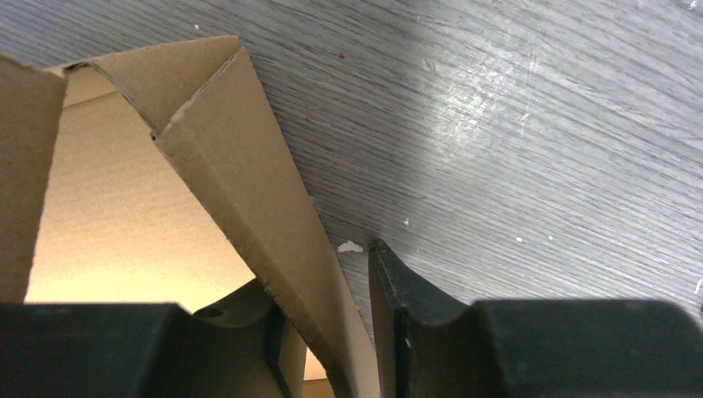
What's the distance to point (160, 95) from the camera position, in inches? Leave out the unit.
2.4
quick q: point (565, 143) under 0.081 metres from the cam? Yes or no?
No.
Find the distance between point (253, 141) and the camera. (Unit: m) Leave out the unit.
0.088
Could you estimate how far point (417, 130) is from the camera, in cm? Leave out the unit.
12.1
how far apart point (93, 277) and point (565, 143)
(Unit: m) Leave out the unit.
0.203
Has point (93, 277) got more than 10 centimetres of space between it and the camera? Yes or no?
Yes.
